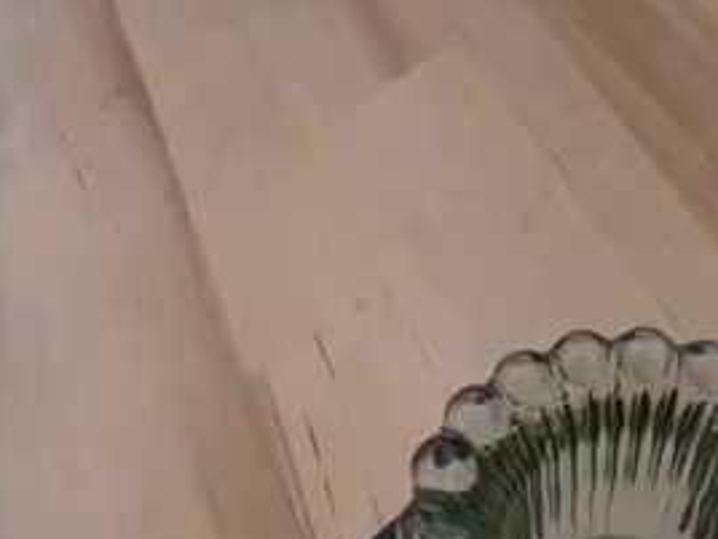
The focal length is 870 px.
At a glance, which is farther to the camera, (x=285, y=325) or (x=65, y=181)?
(x=65, y=181)

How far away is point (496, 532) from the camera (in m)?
0.083

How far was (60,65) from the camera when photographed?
34.8 cm

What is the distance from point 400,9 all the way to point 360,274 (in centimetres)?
9.4

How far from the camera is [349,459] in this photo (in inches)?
7.80

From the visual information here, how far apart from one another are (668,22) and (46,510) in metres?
0.203

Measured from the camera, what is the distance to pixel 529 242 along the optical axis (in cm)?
20.6

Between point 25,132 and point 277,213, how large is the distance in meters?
0.127

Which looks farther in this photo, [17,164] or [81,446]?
[17,164]

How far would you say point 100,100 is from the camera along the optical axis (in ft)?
1.060

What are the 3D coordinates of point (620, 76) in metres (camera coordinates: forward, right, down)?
(0.219, 0.067, -0.049)

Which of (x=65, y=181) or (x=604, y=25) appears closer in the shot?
(x=604, y=25)

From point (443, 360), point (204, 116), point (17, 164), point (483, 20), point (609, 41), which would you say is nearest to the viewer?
point (443, 360)

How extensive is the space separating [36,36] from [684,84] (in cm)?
25.8

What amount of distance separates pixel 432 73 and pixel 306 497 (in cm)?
12.4

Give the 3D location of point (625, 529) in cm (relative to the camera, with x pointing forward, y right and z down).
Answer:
(8.7, 2.8, 2.7)

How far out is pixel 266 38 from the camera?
0.977 ft

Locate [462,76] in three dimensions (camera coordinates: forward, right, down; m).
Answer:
(0.246, 0.030, -0.053)

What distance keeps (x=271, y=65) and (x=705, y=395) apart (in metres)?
0.231

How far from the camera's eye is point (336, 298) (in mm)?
225

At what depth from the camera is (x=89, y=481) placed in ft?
0.764

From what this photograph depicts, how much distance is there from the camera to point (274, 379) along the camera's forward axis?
0.221 metres

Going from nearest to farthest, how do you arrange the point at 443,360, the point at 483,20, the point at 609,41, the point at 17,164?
the point at 443,360 → the point at 609,41 → the point at 483,20 → the point at 17,164
